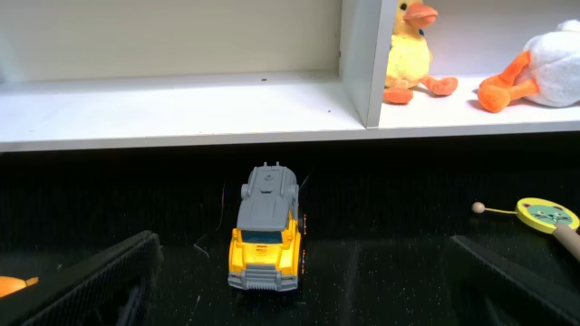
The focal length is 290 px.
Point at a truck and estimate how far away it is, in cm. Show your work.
Pixel: (266, 250)
Endpoints: (265, 290), (271, 165)
Size in pixels = √((271 - 265)² + (290 - 165)²) = 125 px
True size ≈ 10.9 cm
Distance = focal length × true size / size in pixels = 290 × 10.9 / 125 = 25.3 cm
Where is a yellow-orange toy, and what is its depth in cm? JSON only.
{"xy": [415, 14], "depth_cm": 32.6}
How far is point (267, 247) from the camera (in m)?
0.23
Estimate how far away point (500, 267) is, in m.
0.07
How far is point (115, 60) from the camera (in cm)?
44.6
